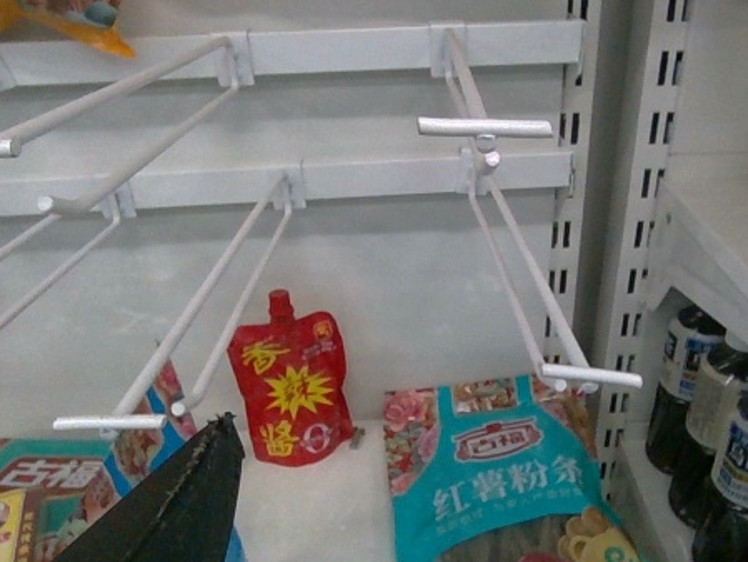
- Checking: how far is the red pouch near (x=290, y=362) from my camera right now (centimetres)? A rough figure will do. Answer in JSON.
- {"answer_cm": 58}
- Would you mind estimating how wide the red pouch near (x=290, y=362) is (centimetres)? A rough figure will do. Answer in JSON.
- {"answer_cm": 9}
